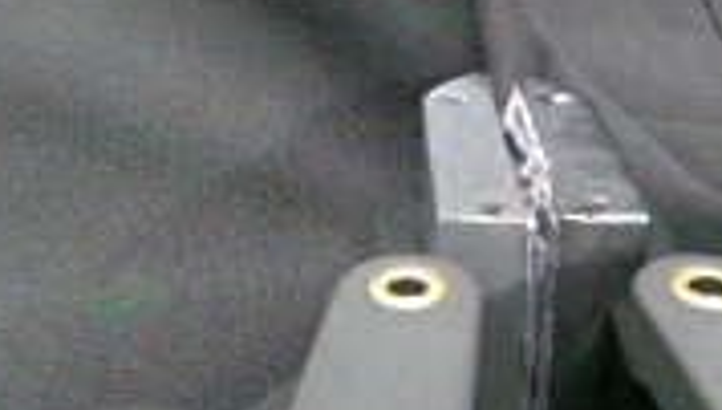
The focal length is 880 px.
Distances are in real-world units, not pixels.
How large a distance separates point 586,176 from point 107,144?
6.3 centimetres

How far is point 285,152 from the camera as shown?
12.2cm

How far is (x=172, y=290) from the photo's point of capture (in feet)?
0.355

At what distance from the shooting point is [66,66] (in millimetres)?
120

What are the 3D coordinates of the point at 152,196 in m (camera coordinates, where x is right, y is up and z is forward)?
(-0.027, 0.001, 0.115)

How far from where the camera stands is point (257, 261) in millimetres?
113

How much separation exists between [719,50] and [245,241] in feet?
0.313

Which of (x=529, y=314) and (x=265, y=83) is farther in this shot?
(x=265, y=83)

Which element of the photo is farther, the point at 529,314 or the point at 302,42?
the point at 302,42

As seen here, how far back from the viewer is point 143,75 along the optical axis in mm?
122

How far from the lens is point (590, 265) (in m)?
0.082

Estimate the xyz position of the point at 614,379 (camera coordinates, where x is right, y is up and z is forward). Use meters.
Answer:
(0.024, -0.017, 0.084)

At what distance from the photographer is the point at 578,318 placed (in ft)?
0.275

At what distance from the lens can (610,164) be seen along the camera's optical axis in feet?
0.295

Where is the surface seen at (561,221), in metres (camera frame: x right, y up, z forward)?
(0.019, -0.001, 0.081)

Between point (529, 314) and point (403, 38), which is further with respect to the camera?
point (403, 38)

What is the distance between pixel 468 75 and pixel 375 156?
18 millimetres

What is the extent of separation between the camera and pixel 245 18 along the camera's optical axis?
0.133 meters

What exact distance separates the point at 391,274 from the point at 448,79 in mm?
59
